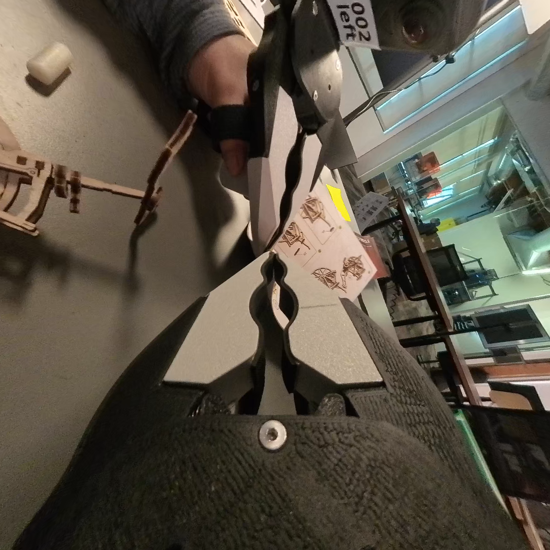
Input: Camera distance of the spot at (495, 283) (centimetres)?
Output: Somewhere near 460.5 cm.
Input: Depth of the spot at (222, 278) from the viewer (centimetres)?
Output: About 17.0 cm.
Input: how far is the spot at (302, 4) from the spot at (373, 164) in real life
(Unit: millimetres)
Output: I get 5627 mm.
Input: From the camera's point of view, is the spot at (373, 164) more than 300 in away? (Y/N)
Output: N
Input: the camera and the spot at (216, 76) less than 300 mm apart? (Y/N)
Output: Y
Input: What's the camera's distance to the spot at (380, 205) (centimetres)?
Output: 220.8 cm, roughly.
